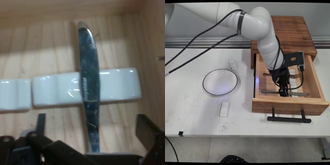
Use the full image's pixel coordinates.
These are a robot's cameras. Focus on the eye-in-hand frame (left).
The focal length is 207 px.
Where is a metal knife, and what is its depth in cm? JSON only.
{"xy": [89, 86], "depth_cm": 20.7}
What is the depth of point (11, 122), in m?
0.216
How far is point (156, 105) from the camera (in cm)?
21.0
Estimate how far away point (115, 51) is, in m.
0.223
